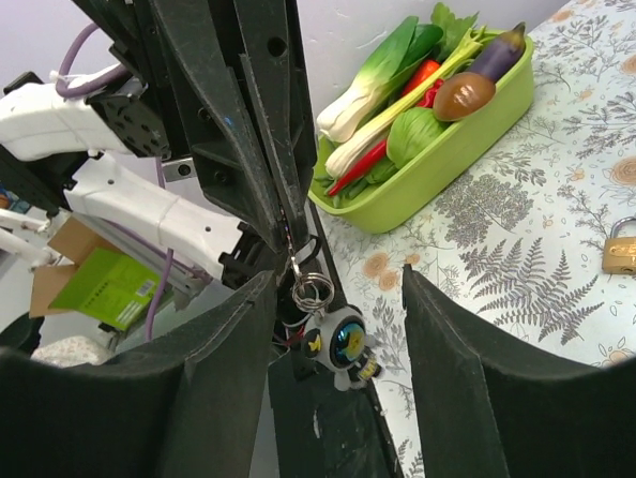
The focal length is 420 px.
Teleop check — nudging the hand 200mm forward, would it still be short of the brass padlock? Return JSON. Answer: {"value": false}
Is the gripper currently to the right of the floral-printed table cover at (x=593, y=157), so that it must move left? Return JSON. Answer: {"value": false}
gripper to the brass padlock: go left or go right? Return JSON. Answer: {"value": "right"}
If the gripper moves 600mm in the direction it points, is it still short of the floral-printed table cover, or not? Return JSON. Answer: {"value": false}
